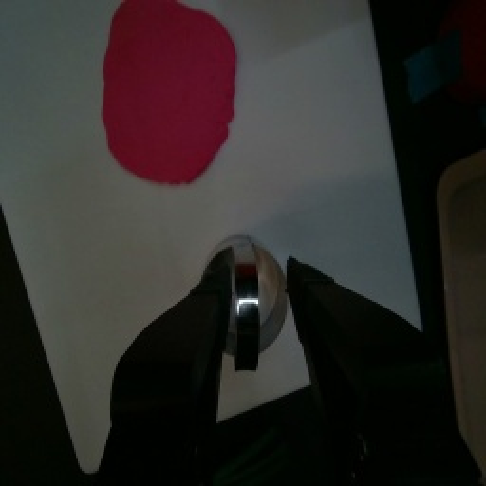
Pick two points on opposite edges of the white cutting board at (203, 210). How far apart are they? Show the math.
Physical size ≈ 26.2 cm
Opposite edges: (14, 241), (396, 180)
Apparent size = √((396 - 14)² + (241 - 180)²) = 387 px
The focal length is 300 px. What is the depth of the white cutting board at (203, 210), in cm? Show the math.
Distance = focal length · physical size / apparent size = 300 · 26.2 / 387 = 20.3 cm
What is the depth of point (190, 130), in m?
0.194
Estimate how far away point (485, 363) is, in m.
0.223
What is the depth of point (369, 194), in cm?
20.7
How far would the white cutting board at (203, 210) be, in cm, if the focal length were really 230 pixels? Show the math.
Distance = focal length · physical size / apparent size = 230 · 26.2 / 387 = 15.6 cm
